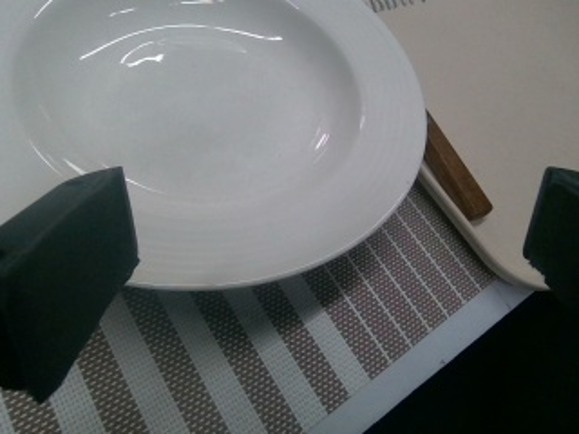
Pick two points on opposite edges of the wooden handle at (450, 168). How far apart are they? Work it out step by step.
Physical span ~ 1.6 cm
Opposite edges: (436, 178), (461, 161)
Span in pixels = sqrt((461 - 436)**2 + (178 - 161)**2) = 30 px
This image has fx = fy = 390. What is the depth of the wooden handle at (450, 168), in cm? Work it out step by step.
Distance from the camera = focal length * physical span / span in pixels = 390 * 1.6 / 30 = 20.8 cm
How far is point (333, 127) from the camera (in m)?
0.20
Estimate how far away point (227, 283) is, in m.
0.13
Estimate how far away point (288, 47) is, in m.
0.22
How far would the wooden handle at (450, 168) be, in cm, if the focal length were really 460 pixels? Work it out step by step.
Distance from the camera = focal length * physical span / span in pixels = 460 * 1.6 / 30 = 24.5 cm
